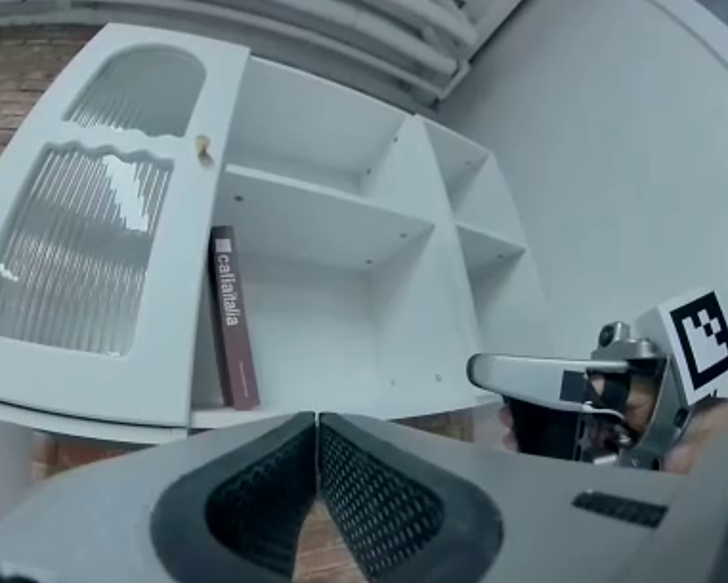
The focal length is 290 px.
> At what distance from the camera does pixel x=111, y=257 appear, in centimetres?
about 22.6 centimetres
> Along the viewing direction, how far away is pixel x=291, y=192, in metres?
about 0.396 metres
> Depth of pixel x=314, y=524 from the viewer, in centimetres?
about 52.2 centimetres
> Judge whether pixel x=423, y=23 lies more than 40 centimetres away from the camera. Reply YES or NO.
YES
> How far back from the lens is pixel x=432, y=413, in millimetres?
about 388 millimetres
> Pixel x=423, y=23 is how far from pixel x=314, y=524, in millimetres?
about 1756 millimetres
